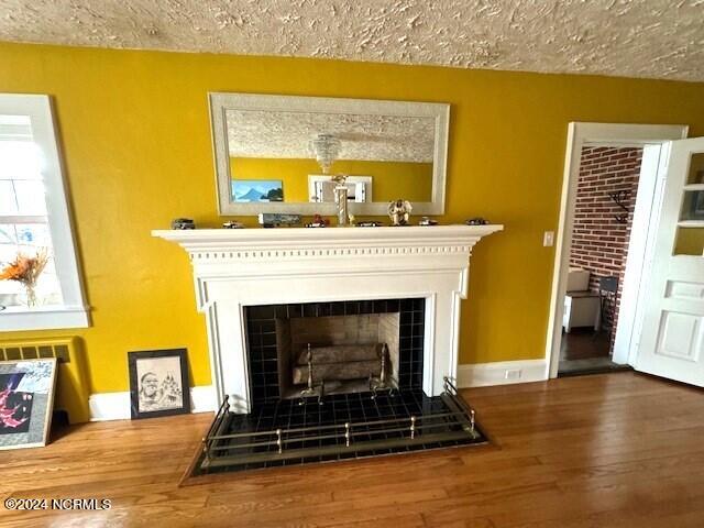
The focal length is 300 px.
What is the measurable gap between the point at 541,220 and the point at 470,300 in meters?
0.77

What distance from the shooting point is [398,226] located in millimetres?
1839

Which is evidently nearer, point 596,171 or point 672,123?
point 672,123

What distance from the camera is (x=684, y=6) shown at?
131 cm

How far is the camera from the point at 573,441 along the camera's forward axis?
1.74 m

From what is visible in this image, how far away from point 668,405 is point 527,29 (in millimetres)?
2579

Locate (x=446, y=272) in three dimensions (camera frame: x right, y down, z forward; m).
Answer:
(0.64, 0.06, 2.01)

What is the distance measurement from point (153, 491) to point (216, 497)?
329mm

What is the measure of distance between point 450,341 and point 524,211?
3.49 feet

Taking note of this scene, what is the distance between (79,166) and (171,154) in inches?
20.0

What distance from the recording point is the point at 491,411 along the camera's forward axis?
201 centimetres

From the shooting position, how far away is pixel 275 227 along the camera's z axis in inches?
70.3

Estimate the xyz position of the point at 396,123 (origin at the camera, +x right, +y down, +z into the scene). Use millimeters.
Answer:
(285, -896, 1889)

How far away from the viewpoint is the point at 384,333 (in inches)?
90.0

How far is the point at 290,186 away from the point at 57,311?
1606mm

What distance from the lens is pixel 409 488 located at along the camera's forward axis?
1444mm

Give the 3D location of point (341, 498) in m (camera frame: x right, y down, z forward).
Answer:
(-0.05, 1.11, 1.39)

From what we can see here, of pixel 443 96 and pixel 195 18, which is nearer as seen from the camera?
pixel 195 18

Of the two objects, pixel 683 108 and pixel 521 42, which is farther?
pixel 683 108

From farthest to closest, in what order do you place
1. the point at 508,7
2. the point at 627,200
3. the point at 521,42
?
the point at 627,200
the point at 521,42
the point at 508,7

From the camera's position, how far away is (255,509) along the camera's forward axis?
4.42 ft

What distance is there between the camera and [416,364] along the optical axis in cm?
219

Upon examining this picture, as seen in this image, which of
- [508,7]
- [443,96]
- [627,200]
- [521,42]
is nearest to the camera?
[508,7]
